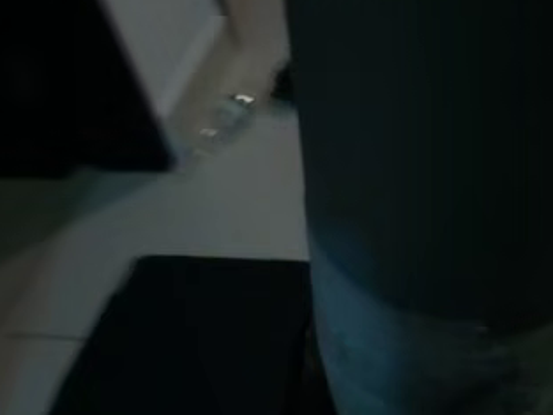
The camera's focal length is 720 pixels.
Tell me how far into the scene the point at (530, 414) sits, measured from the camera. 6.0 cm
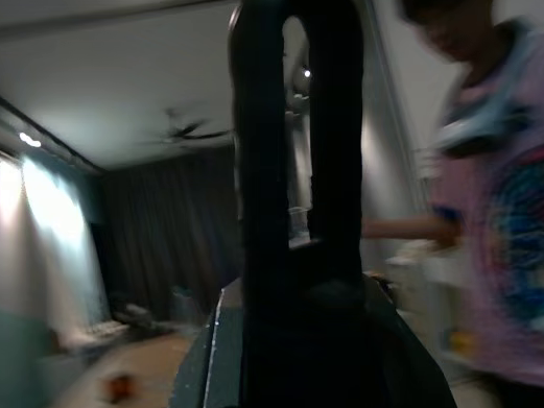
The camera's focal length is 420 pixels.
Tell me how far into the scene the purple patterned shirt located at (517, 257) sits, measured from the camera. 83.4 cm
